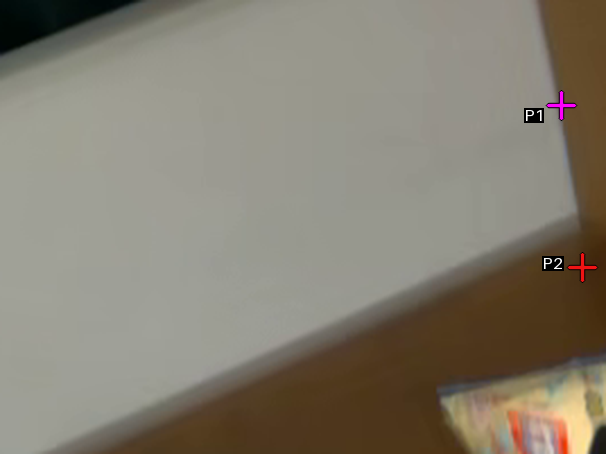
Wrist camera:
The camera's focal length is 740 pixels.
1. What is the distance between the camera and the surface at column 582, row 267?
77.1 cm
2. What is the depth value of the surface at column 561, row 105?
82.2 cm
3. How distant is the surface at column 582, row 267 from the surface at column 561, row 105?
17.7 cm
